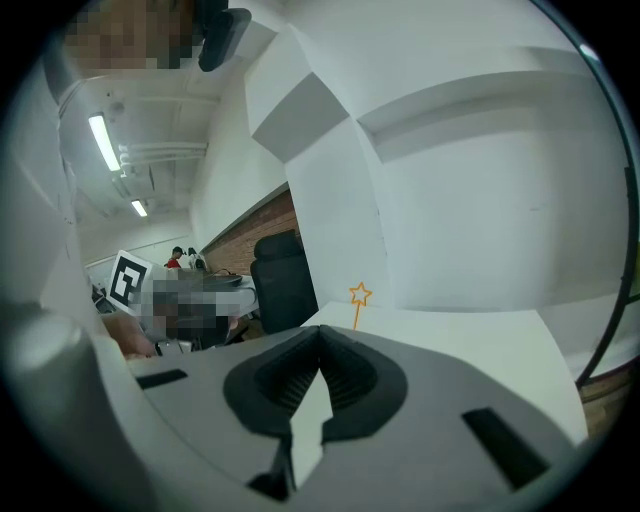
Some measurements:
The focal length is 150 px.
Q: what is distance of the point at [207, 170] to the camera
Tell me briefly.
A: Its depth is about 169.5 cm.
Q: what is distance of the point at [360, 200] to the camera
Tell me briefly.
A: About 49.0 cm from the camera.
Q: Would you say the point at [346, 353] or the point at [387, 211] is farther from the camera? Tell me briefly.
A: Probably the point at [387, 211].
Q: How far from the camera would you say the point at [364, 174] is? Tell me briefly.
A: It's roughly 45.6 cm from the lens.
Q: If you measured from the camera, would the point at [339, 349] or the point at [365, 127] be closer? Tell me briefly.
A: I'd say the point at [339, 349].
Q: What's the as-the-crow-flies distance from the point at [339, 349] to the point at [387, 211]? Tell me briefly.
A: Straight line: 53.8 cm.
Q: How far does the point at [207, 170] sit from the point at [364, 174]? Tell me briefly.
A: roughly 233.4 cm
